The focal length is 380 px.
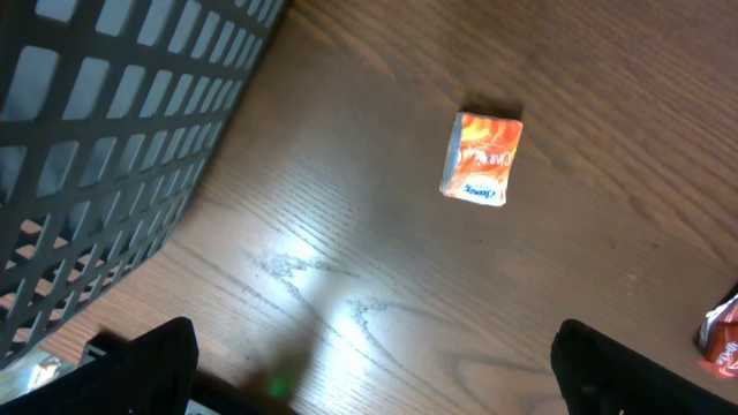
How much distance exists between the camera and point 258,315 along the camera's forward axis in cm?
39.8

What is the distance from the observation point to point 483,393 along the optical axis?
0.402 metres

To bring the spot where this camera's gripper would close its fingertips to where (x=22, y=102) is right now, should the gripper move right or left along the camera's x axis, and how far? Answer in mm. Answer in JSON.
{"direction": "left", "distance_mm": 109}

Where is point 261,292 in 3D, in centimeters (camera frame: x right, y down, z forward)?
(-11.6, 8.7, 39.1)

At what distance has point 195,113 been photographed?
24.8 centimetres

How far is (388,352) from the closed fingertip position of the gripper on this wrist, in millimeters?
326

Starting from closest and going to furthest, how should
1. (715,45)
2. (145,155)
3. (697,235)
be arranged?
(145,155)
(715,45)
(697,235)

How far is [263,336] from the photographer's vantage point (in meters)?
0.403

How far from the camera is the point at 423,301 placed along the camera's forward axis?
382 millimetres

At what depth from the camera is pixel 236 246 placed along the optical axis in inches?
15.01

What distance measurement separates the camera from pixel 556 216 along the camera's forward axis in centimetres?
35.4

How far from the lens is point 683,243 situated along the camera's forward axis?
13.82 inches

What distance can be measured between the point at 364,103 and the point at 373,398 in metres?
0.314

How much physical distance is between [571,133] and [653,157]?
0.256 ft

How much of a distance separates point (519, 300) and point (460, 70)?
0.230 meters

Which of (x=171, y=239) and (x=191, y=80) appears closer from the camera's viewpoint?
(x=191, y=80)

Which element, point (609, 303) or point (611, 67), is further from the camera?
point (609, 303)

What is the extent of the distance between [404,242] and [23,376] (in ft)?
1.504

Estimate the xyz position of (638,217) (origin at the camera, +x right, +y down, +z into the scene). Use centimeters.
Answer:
(25.0, 0.8, 34.8)

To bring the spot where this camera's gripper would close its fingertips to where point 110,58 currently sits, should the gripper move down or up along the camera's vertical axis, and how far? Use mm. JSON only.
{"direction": "up", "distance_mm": 91}

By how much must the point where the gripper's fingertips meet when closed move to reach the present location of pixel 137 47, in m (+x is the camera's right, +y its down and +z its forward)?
(-0.095, -0.100, 0.056)

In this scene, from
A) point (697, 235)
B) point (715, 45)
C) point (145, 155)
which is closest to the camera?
point (145, 155)

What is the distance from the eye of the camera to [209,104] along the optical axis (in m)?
0.260

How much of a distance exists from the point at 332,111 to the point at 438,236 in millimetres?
156

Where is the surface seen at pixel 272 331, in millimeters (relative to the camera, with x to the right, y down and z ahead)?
(-106, 132, 401)

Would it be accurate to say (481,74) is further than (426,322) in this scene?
No

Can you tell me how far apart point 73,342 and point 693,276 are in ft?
2.154
